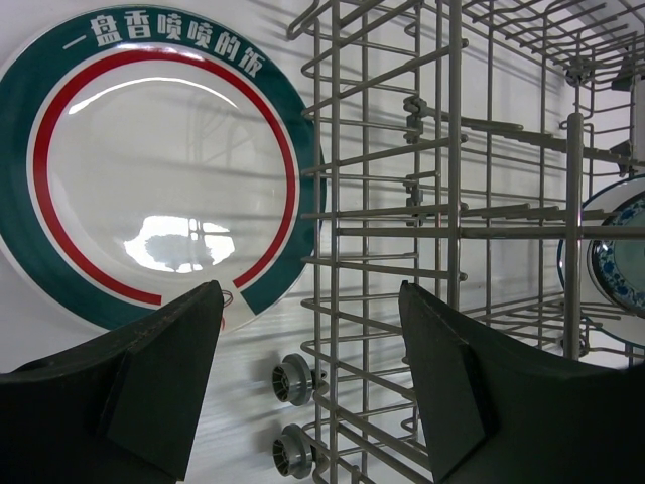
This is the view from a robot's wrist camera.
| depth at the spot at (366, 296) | 13.1 in |
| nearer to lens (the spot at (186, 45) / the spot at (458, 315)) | The spot at (458, 315) |
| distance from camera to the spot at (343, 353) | 12.9 in |
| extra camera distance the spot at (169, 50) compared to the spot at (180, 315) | 5.2 in |
